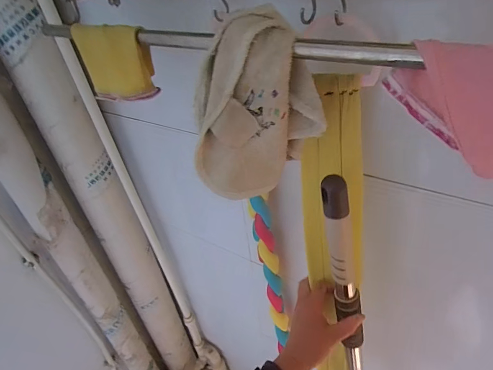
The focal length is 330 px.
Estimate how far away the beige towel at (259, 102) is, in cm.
29.5
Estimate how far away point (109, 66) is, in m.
0.37
